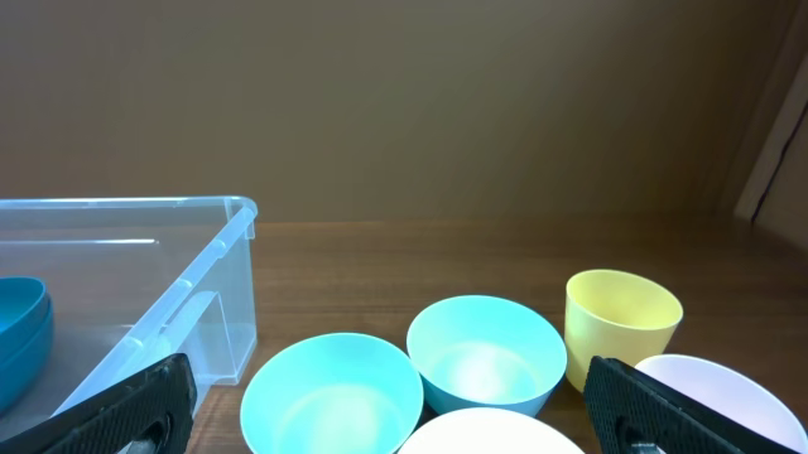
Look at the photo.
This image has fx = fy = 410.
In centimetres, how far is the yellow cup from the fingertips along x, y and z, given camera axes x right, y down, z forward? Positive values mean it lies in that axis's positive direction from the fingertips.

18.6, 3.5, 24.3

